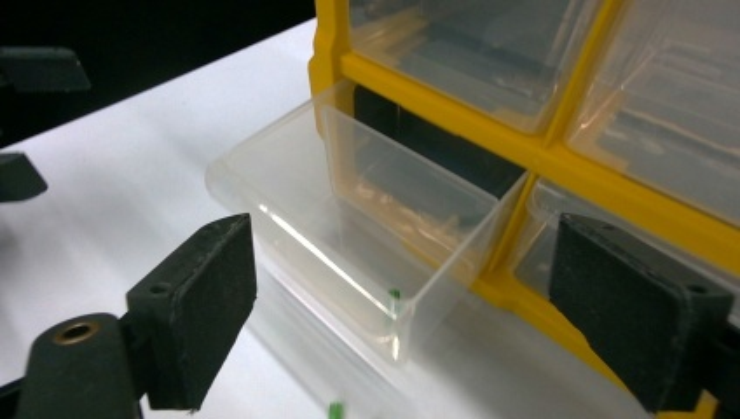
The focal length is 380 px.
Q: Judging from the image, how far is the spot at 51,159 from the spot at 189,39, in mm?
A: 533 mm
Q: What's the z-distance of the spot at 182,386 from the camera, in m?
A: 0.066 m
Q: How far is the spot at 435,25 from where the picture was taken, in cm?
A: 16.9 cm
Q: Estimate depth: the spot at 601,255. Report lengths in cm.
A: 8.0 cm
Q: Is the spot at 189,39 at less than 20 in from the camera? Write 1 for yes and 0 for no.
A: 0
